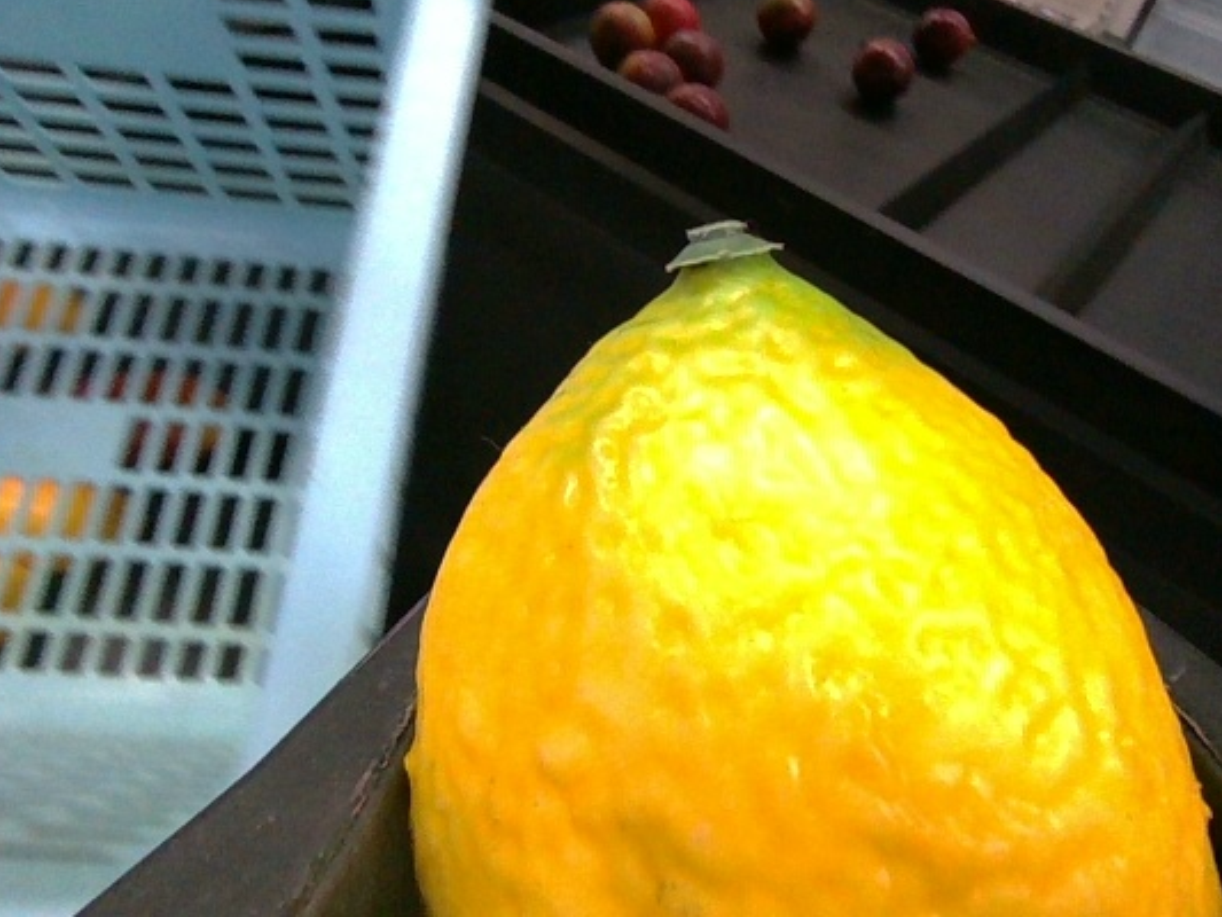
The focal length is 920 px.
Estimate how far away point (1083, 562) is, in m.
0.071
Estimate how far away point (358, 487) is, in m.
0.176
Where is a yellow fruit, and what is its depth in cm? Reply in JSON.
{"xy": [780, 647], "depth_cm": 5.9}
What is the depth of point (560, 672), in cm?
6.2
